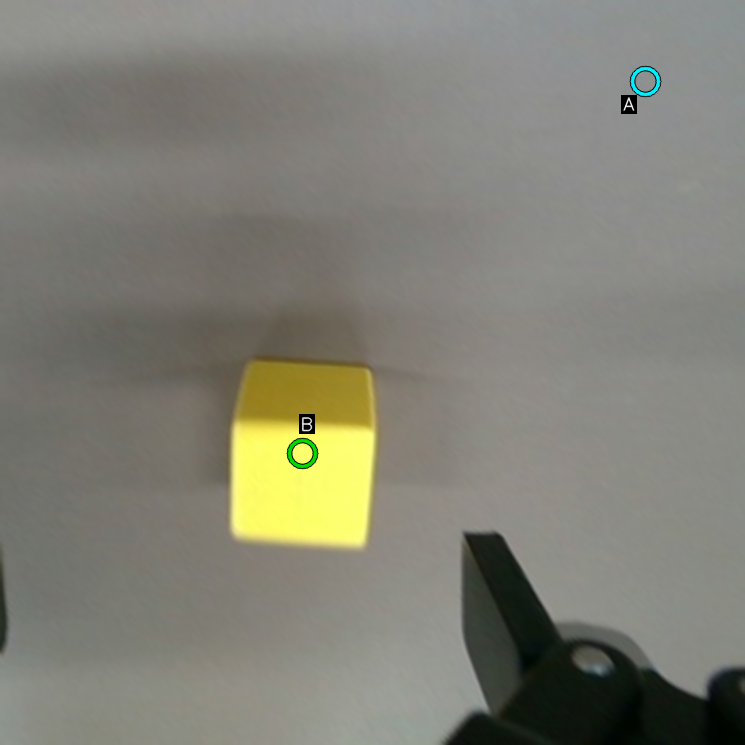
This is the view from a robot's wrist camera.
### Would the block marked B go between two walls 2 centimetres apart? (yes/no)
no

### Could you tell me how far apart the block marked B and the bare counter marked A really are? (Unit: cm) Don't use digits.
seventeen centimetres

